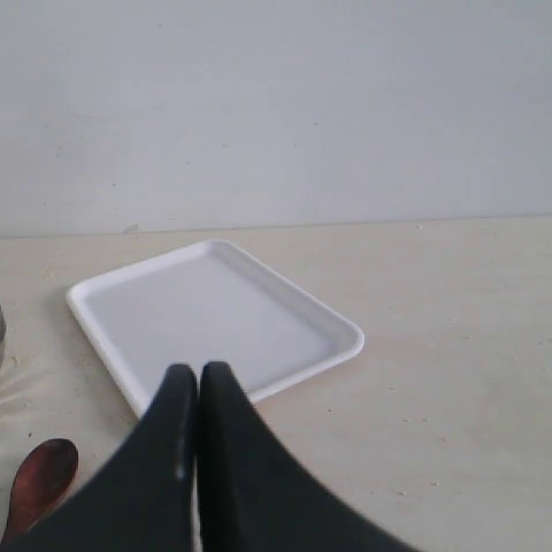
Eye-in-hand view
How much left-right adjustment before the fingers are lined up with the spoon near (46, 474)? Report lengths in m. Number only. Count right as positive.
-0.099
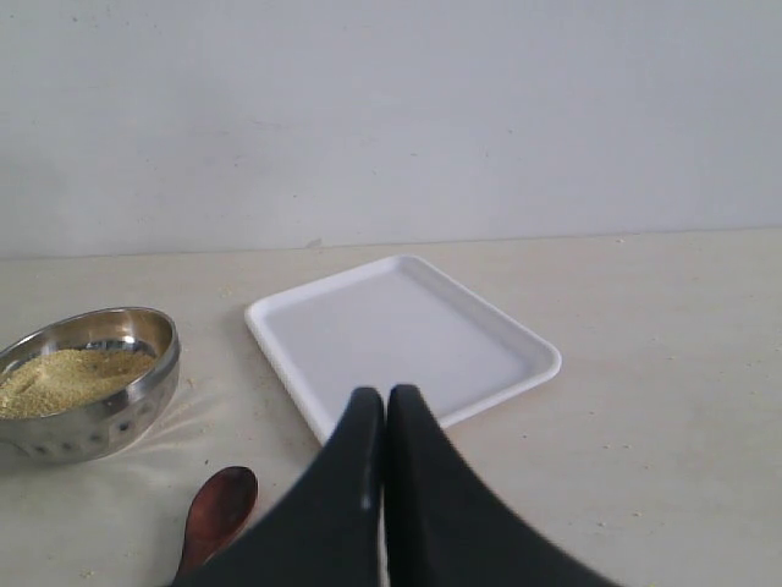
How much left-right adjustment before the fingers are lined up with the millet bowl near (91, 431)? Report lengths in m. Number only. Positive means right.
-0.192
